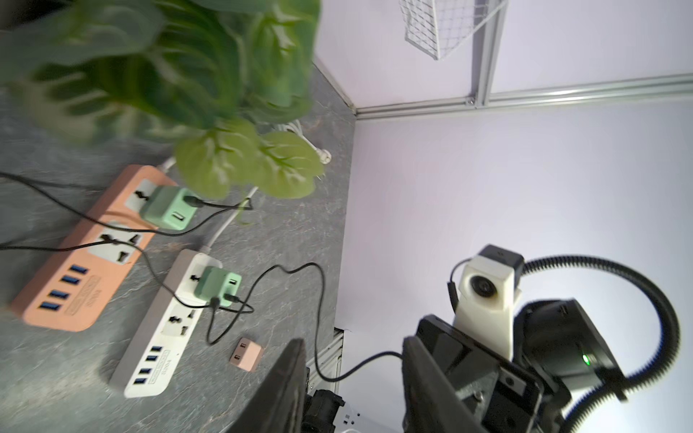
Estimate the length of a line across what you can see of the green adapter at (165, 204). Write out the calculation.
Physical size ≈ 5.0 cm
Opposite edges: (149, 197), (192, 216)
Size in pixels = √((192 - 149)² + (216 - 197)²) = 47 px
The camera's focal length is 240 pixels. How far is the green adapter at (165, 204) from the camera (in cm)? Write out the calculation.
Depth = focal length · physical size / size in pixels = 240 · 5.0 / 47 = 25.5 cm
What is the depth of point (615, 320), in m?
0.588
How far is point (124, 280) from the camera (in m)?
0.276
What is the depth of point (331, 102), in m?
0.671
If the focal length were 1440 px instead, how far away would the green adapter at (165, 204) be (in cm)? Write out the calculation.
Depth = focal length · physical size / size in pixels = 1440 · 5.0 / 47 = 153.2 cm
